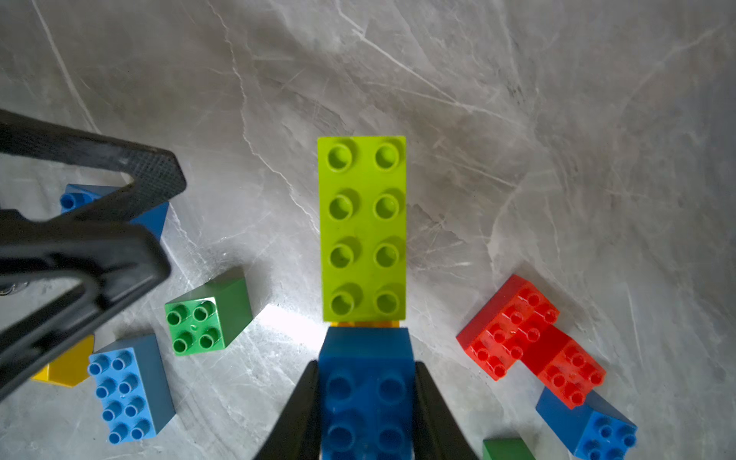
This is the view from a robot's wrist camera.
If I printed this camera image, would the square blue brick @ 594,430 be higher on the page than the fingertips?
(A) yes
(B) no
(B)
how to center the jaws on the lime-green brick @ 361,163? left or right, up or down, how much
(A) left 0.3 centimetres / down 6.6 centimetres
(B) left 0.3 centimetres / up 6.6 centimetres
(B)
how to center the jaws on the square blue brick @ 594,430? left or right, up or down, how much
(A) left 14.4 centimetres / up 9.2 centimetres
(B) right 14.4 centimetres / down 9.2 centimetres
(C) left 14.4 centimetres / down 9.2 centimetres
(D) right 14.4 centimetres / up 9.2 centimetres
(B)
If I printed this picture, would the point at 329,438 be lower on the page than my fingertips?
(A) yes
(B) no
(A)
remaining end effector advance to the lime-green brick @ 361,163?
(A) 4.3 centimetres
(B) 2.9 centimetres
(B)
